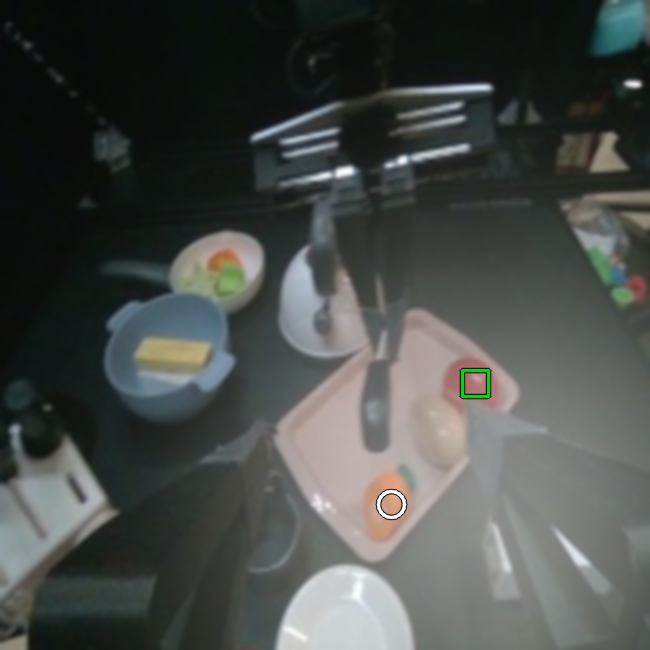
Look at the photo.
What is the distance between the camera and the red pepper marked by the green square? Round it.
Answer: 0.40 m.
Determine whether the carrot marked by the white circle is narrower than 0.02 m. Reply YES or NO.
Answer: NO.
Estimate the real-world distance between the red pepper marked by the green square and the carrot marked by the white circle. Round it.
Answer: 0.12 m.
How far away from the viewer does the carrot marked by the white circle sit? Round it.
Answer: 0.35 m.
